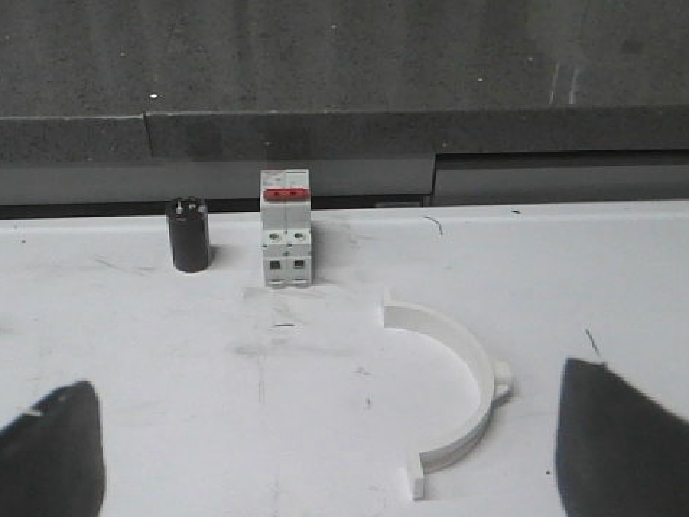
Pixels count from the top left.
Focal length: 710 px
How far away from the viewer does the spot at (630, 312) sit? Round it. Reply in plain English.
It's roughly 51 centimeters from the lens.

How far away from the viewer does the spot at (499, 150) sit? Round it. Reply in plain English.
It's roughly 56 centimeters from the lens.

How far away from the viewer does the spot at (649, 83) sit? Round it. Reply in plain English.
It's roughly 57 centimeters from the lens.

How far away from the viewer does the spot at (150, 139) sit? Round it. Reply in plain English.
It's roughly 53 centimeters from the lens.

